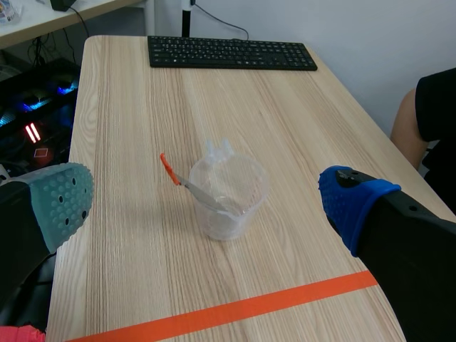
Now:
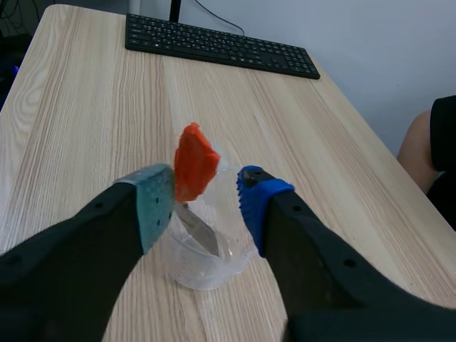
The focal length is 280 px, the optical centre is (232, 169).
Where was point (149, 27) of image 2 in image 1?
[167, 45]
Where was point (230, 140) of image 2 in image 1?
[241, 133]
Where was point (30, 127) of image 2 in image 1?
[94, 139]
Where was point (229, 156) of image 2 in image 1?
[240, 146]
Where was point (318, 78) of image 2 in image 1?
[315, 69]
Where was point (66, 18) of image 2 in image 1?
[101, 47]
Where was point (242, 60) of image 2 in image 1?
[247, 63]
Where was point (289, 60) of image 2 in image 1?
[289, 57]
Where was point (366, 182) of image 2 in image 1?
[356, 156]
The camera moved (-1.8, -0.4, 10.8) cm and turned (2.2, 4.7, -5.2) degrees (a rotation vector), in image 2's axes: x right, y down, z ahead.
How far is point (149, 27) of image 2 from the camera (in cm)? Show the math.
Same point in image 1: (167, 45)
Lens distortion: small
Corrected for the turn = (167, 45) rotated by (-2.2, -4.7, 5.2) degrees = (155, 49)
Shift in y = 49 - 27 = 22 px
Pixels from centre = 49 - 169 = -120 px
Depth = (focal length × move down - pixels from centre × move ahead) / shift = (280 × (-0.4) - (-120) × 10.8) / 22 = (-112 - (-1296)) / 22 = 1184 / 22 = 53.8 cm
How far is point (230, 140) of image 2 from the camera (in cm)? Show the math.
Same point in image 1: (241, 133)
Lens distortion: small
Corrected for the turn = (241, 133) rotated by (-2.2, -4.7, 5.2) degrees = (221, 144)
Shift in x = 221 - 230 = -9 px, too small to triangulate
Depth by eye ≈ 40.6 cm
